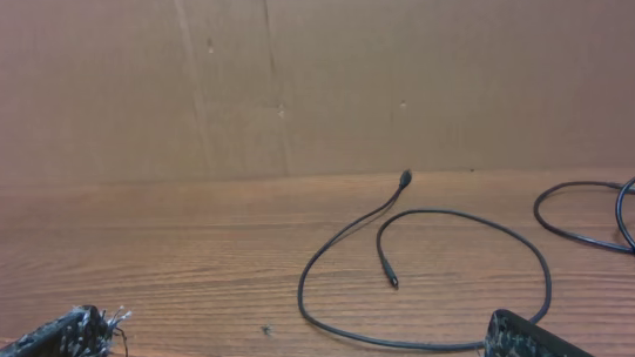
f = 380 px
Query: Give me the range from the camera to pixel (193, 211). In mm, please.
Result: 571 mm
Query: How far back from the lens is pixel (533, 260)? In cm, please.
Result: 39.1 cm
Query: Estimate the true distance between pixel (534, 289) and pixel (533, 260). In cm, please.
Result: 4.7 cm
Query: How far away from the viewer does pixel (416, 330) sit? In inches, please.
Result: 12.7 in
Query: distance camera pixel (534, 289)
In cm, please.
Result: 35.3 cm
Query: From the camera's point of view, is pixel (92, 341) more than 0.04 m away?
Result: Yes
